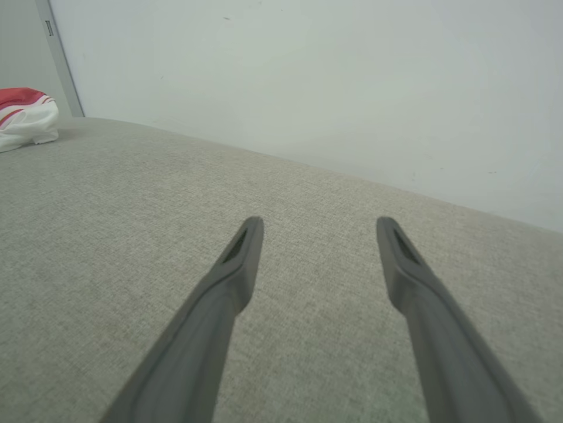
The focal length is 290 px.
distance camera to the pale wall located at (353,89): 45.1 cm
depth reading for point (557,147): 32.9 cm
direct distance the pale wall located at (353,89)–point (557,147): 30.0 cm
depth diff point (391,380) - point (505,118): -23.7 cm
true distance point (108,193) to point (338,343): 22.9 cm
